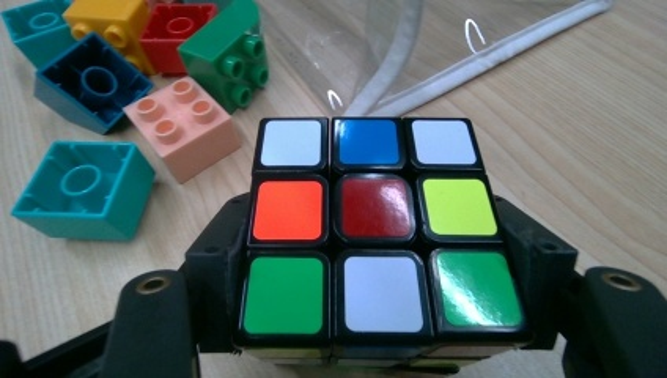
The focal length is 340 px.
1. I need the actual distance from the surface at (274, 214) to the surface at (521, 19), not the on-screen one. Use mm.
About 217 mm.
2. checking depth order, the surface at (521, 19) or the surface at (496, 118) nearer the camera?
The surface at (496, 118).
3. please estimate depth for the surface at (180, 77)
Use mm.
About 183 mm.
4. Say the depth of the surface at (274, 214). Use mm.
About 79 mm.
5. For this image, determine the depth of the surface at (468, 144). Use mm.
About 90 mm.
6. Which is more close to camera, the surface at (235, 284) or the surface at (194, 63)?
The surface at (235, 284).
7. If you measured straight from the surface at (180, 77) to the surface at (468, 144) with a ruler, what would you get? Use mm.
About 157 mm.
